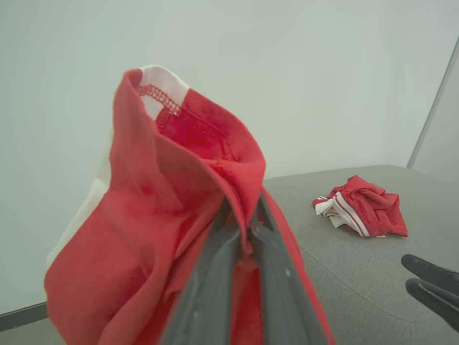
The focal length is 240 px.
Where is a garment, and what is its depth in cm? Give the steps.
Location: (362, 208)
Opposite edges: (354, 230), (376, 185)
Apparent span = √((376 − 354)² + (230 − 185)²) = 50 px
Actual span ≈ 9.9 cm
Depth = focal length × actual span ÷ apparent span = 240 × 9.9 ÷ 50 = 47.5 cm
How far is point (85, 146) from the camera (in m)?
0.488
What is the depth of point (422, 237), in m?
0.544
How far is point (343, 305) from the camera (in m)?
0.407
